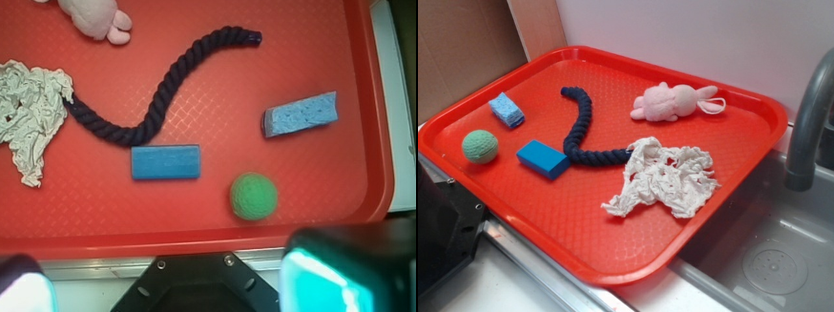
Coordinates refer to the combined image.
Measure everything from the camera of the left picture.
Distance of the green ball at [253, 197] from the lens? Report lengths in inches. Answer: 10.2
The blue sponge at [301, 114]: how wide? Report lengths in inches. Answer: 1.0
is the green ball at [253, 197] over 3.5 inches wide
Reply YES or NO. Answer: NO
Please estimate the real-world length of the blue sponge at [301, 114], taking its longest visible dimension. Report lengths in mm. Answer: 69
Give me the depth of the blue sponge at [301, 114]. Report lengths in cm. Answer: 28.1
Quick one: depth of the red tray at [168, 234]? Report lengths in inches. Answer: 11.3
